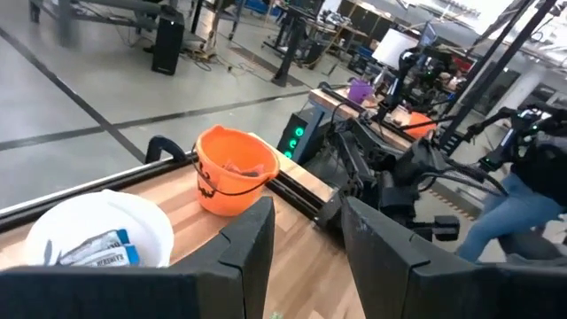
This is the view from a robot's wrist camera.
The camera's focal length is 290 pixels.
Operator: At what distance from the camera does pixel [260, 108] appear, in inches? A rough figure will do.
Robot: 137 in
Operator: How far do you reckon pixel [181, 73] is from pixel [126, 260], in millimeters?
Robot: 3418 mm
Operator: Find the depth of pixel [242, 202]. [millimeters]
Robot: 561 mm
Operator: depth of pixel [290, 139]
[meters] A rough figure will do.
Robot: 2.35 m
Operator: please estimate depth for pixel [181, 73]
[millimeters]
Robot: 3418 mm
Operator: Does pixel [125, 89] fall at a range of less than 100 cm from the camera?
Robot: No
